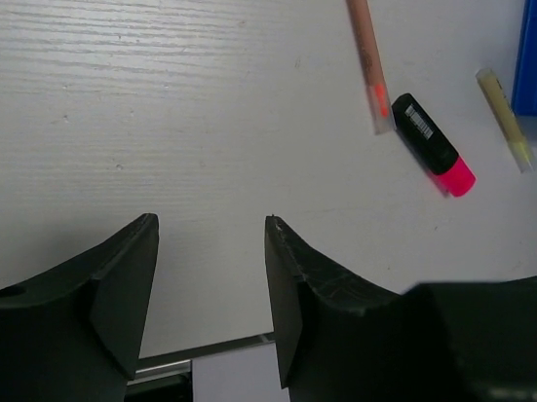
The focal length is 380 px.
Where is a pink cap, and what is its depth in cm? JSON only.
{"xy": [459, 179], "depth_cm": 32.2}
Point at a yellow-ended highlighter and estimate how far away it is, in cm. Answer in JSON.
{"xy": [487, 79], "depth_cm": 32.8}
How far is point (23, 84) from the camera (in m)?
0.213
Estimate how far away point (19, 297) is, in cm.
6.9
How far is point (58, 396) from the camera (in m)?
0.070
